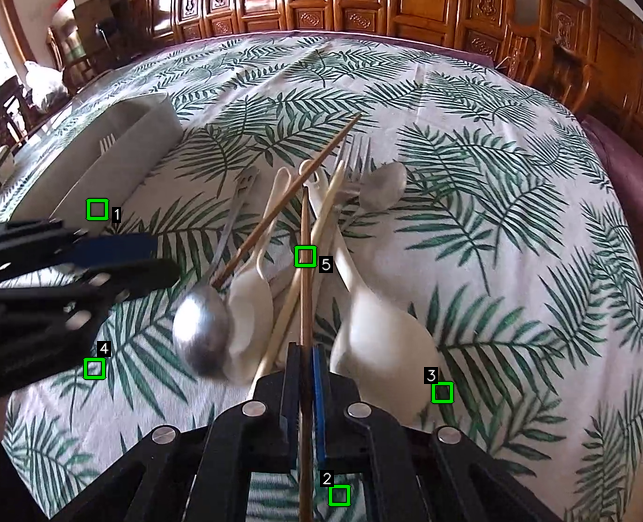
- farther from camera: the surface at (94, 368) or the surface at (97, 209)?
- The surface at (97, 209).
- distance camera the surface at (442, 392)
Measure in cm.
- 13 centimetres.
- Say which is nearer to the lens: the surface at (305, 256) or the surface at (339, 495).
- The surface at (339, 495).
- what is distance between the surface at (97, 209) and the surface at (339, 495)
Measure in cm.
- 27 centimetres.
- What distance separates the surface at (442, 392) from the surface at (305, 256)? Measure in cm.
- 10 centimetres.
